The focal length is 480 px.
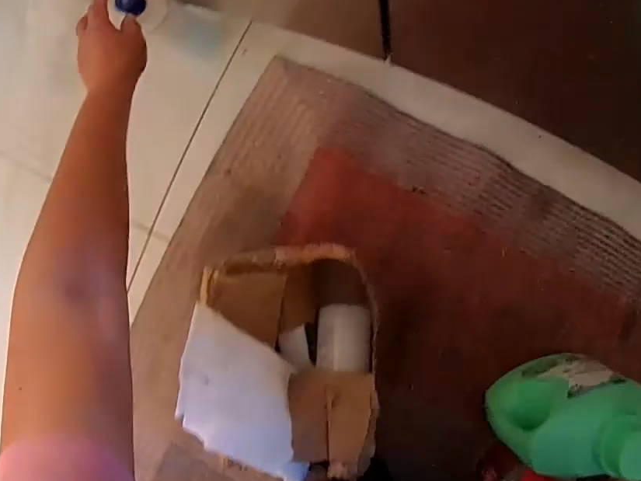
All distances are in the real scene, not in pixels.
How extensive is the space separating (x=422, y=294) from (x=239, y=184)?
0.291m

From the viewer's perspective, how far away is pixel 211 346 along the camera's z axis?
47.1 cm

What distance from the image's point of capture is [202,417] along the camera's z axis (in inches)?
17.23

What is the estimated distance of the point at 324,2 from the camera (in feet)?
2.129

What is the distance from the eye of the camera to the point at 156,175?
2.231 ft

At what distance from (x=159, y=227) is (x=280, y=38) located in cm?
33.5

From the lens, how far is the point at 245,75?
67.7 centimetres

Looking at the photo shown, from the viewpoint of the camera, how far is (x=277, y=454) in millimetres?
470

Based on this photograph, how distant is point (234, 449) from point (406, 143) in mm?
434

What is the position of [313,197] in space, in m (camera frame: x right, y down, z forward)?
(-0.009, -0.058, 0.640)

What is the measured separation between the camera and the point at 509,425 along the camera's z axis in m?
0.454

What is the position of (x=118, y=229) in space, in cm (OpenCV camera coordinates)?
(-16.0, -1.0, 35.6)

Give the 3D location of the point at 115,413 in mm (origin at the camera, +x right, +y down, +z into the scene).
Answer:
(-119, 99, 245)

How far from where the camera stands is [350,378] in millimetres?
507

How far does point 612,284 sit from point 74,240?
64.4 centimetres

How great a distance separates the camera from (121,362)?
0.277m
